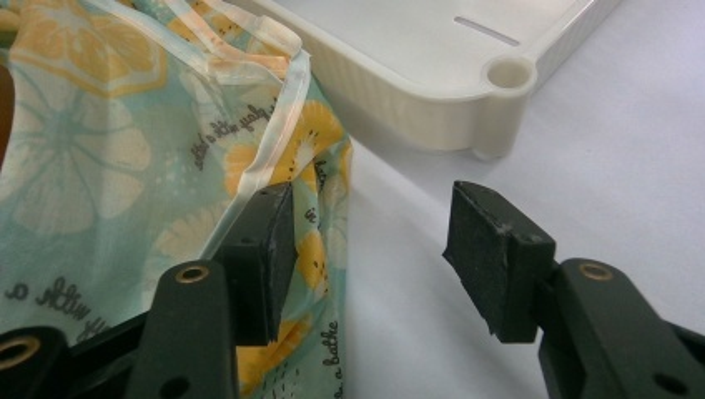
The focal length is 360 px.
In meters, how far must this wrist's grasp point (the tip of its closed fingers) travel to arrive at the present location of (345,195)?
0.034

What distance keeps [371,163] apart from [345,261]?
0.045 m

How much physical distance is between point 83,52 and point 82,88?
1.3 cm

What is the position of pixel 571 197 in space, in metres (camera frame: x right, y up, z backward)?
(0.079, 0.001, -0.129)

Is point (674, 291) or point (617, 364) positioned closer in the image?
point (617, 364)

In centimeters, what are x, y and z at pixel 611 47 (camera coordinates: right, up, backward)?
(11.1, 6.5, -15.4)

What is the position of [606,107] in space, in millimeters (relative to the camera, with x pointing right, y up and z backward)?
(101, 36, -142)

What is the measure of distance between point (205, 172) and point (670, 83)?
0.175 metres

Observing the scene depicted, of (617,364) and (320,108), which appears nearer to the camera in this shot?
(617,364)

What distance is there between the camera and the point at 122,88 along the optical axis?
0.317 ft

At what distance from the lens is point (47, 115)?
75 millimetres

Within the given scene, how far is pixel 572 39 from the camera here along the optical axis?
5.33 inches

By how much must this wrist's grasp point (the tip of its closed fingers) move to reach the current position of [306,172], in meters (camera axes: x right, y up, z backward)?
(-0.024, 0.015, -0.007)

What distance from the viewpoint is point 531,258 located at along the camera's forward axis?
7.0 centimetres

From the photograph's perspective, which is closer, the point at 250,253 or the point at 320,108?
the point at 250,253

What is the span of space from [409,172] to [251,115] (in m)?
0.065

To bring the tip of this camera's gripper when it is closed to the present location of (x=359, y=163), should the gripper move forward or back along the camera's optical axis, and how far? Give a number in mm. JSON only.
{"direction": "forward", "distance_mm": 42}

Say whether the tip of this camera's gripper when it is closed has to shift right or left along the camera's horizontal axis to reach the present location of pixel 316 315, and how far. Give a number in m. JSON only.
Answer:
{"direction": "left", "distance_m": 0.020}

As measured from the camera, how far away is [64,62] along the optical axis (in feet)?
0.283

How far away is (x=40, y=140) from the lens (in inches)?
2.84

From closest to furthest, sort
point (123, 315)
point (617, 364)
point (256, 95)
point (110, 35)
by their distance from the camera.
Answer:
1. point (617, 364)
2. point (123, 315)
3. point (110, 35)
4. point (256, 95)

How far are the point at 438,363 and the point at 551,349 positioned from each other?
0.053 meters

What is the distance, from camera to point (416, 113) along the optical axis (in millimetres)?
128

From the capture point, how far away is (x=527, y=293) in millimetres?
73

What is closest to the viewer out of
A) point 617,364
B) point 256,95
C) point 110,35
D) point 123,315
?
point 617,364

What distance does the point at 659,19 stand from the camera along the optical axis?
15.4 centimetres

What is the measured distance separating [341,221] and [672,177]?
11.7 cm
